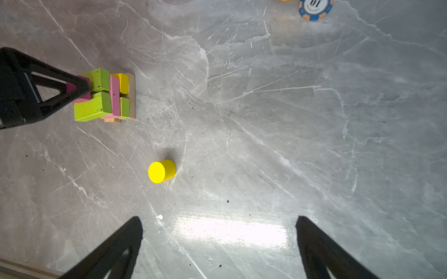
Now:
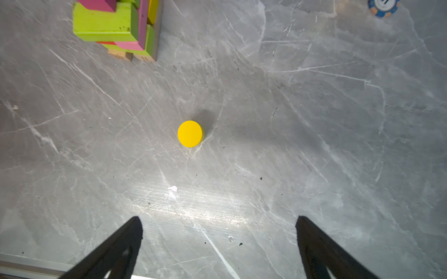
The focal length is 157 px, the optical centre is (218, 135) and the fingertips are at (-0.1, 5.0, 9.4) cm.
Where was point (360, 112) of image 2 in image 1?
[315, 120]
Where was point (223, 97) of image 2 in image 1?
[185, 134]
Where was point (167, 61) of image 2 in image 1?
[142, 116]
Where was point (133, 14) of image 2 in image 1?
[104, 98]
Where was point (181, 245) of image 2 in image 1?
[172, 267]
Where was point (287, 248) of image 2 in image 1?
[265, 270]
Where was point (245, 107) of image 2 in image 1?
[203, 139]
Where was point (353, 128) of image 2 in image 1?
[311, 138]
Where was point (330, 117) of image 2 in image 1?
[284, 131]
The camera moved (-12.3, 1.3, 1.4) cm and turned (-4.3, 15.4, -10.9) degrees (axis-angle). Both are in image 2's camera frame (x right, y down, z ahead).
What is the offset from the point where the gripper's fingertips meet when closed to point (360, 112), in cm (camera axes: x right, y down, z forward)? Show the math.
Match in image 1: (315, 120)
Lens distortion: small
Without the rotation = (315, 120) rotated by (4.3, -15.4, 10.9) degrees = (266, 123)
Disparity in x = 266 − 360 = -94 px
Pixels from centre = 266 − 218 = 48 px
Depth = (focal length × move right − pixels from centre × move ahead) ÷ disparity = (157 × (-12.3) − 48 × 1.4) ÷ (-94) = (-1931.1 − 67.2) ÷ (-94) = -1998.3 ÷ (-94) = 21.3 cm
Right of the camera ≈ 19.3 cm
Down from the camera ≈ -2.9 cm
From the fingertips = (right, down, depth) − fingertips = (19.3, -2.9, 21.3) − (-0.1, 5.0, 9.4) = (19.4, -7.9, 11.9) cm
Between the fingers? no
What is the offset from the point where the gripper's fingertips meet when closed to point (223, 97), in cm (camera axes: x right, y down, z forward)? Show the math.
Match in image 1: (185, 134)
Lens distortion: small
Without the rotation = (185, 134) rotated by (4.3, -15.4, 10.9) degrees = (139, 110)
Disparity in x = 139 − 223 = -84 px
Pixels from centre = 139 − 218 = -79 px
Depth = (focal length × move right − pixels from centre × move ahead) ÷ disparity = (157 × (-12.3) − (-79) × 1.4) ÷ (-84) = (-1931.1 − (-110.6)) ÷ (-84) = -1820.5 ÷ (-84) = 21.7 cm
Right of the camera ≈ 0.7 cm
Down from the camera ≈ -4.9 cm
From the fingertips = (right, down, depth) − fingertips = (0.7, -4.9, 21.7) − (-0.1, 5.0, 9.4) = (0.8, -9.9, 12.3) cm
Between the fingers? no
